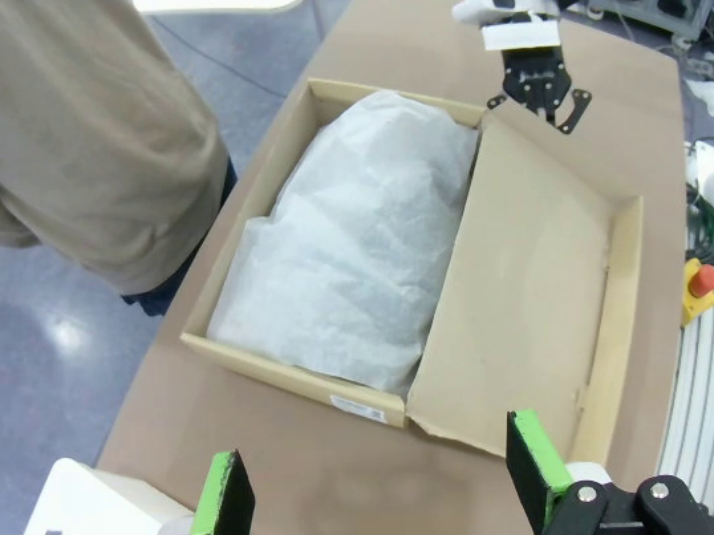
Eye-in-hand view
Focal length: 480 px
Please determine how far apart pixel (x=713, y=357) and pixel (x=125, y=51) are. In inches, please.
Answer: Around 36.6 in.
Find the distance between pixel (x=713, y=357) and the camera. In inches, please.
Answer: That's 23.5 in.
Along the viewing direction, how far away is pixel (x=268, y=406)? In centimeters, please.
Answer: The camera is 50.0 cm from pixel (x=268, y=406).
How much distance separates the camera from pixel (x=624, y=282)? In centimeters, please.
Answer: Its depth is about 48.1 cm.
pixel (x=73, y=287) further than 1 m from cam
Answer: Yep
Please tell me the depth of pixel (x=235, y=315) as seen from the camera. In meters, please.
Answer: It's roughly 0.411 m from the lens.
